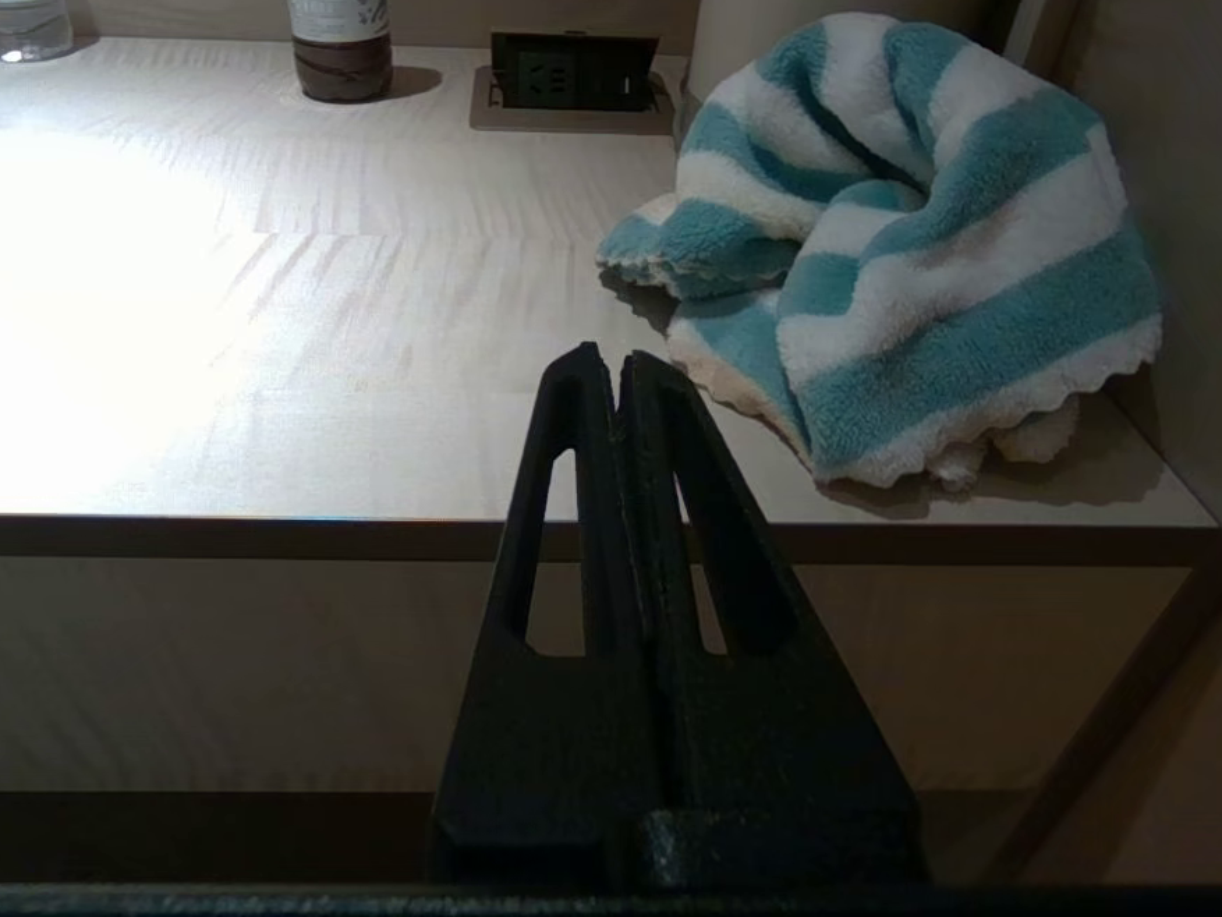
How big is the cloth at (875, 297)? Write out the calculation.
True size ≈ 14.9 cm
Opposite edges: (773, 426), (1046, 83)
Size in the image = √((1046 - 773)² + (426 - 83)²) = 438 px
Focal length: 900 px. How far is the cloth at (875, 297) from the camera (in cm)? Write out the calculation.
Depth = focal length × true size / size in the image = 900 × 14.9 / 438 = 30.6 cm
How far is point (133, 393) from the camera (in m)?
0.34
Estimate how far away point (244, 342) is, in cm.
36.7
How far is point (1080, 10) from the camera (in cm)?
37.2
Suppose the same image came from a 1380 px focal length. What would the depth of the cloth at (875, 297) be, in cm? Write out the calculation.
Depth = focal length × true size / size in the image = 1380 × 14.9 / 438 = 46.9 cm
